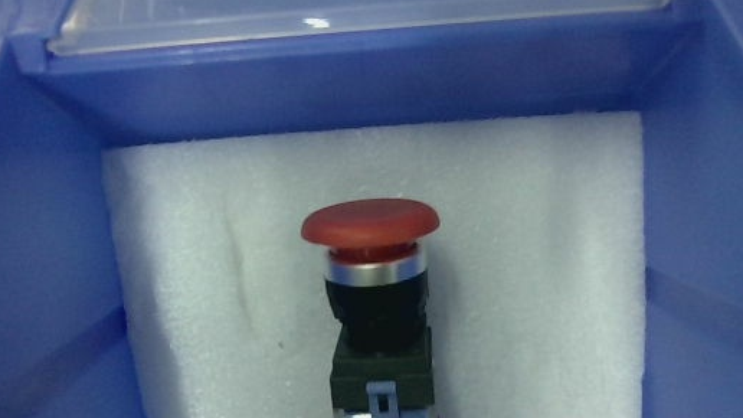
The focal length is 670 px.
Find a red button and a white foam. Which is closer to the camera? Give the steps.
Red button: pixel (369, 228), depth ≈ 17.5 cm
White foam: pixel (536, 252), depth ≈ 21.8 cm
Comparison: 17.5 < 21.8
Answer: red button
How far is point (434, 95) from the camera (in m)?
0.20
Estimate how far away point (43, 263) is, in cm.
17.6
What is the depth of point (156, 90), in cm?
18.2
